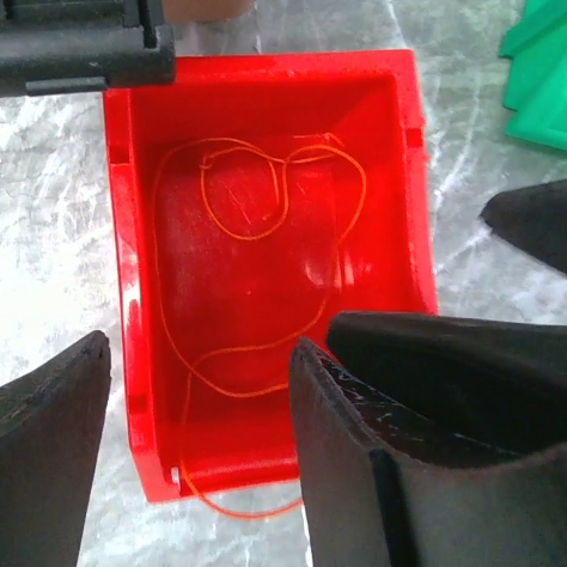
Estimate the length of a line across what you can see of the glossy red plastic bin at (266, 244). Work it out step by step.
Real size ≈ 17.3 cm
Edges: (259, 56), (290, 478)
Size in the image = sqrt((290 - 259)^2 + (478 - 56)^2) = 423 px
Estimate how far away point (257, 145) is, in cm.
26.2
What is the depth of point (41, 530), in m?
0.092
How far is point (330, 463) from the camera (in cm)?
9.3
